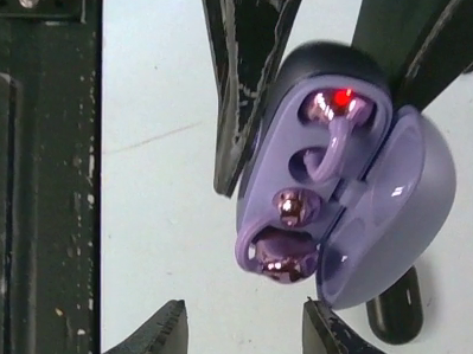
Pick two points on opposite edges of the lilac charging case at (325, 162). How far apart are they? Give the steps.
Actual size ≈ 5.0 cm
Edge pixels: (266, 112), (425, 247)
Size in the image = sqrt((425 - 266)^2 + (247 - 112)^2) = 209 px
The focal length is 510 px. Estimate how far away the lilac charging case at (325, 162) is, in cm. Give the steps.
Depth = focal length * actual size / size in the image = 510 * 5.0 / 209 = 12.2 cm
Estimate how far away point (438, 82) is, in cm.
12.2
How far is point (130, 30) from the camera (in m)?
0.382
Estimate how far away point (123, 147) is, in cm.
37.5
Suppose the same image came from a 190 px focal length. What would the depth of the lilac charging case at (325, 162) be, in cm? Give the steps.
Depth = focal length * actual size / size in the image = 190 * 5.0 / 209 = 4.5 cm
